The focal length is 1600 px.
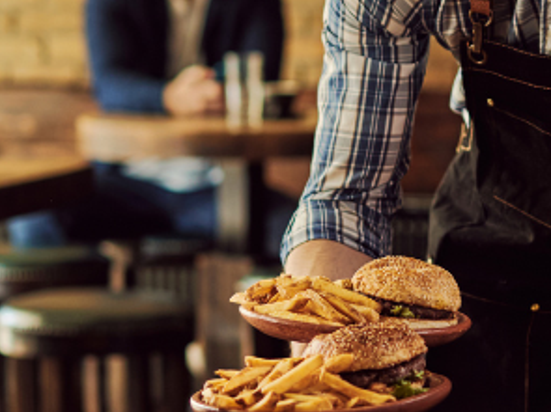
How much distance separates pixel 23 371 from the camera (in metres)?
3.88

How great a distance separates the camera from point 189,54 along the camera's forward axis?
5405 mm

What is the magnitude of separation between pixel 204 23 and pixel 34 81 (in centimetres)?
156

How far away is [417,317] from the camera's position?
1792 millimetres

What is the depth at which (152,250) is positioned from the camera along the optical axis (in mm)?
5060

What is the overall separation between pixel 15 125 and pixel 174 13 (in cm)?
140

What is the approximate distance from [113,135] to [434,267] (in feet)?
8.02

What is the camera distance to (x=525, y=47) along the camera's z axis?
6.93 feet

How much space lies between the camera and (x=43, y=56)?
263 inches

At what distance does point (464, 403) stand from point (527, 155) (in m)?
0.35

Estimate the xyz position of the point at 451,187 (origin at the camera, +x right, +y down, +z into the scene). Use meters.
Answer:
(0.25, -0.03, 2.23)

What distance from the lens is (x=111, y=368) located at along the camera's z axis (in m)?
5.43

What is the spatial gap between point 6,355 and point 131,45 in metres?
1.69

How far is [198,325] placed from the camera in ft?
12.9

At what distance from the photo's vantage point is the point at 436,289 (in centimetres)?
182

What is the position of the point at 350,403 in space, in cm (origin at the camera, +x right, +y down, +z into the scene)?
(7, 19, 154)

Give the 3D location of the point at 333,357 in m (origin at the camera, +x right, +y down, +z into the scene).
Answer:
(0.06, 0.15, 1.60)

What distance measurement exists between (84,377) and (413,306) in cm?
375
